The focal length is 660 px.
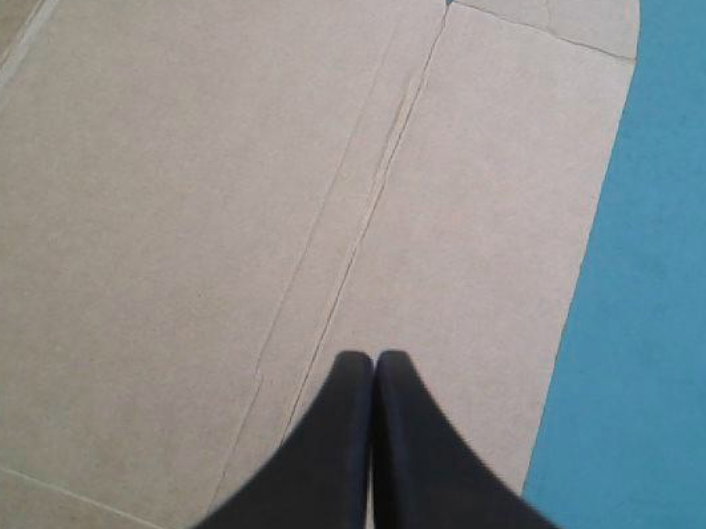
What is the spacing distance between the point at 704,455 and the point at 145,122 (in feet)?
0.93

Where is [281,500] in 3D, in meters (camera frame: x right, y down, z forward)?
(-0.008, 0.026, 0.074)

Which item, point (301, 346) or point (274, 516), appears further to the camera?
point (301, 346)

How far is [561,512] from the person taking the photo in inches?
10.59

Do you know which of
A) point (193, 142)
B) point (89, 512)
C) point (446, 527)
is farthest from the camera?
point (193, 142)

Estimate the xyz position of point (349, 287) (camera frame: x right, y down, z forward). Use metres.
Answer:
(-0.002, 0.010, 0.289)

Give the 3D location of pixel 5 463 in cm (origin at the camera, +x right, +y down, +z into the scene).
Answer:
(-13.4, 7.6, 26.3)

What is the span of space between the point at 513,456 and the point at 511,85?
0.17 meters

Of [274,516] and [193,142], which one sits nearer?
[274,516]

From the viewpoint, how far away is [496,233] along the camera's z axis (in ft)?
0.98

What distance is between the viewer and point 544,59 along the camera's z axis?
32.7cm

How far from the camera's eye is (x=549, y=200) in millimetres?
306

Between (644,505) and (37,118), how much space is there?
1.018 ft

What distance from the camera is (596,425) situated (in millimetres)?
279

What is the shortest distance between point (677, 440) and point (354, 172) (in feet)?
0.59

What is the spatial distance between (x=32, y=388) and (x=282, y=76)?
0.17 meters

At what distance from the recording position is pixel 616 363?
28.7 centimetres

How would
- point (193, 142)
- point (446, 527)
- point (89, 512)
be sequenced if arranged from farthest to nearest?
point (193, 142)
point (89, 512)
point (446, 527)

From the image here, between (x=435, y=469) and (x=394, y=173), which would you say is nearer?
(x=435, y=469)

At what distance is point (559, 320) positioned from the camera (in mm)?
290

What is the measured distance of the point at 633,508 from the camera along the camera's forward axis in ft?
0.89

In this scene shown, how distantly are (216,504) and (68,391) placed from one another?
75 millimetres

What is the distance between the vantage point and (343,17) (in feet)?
1.07
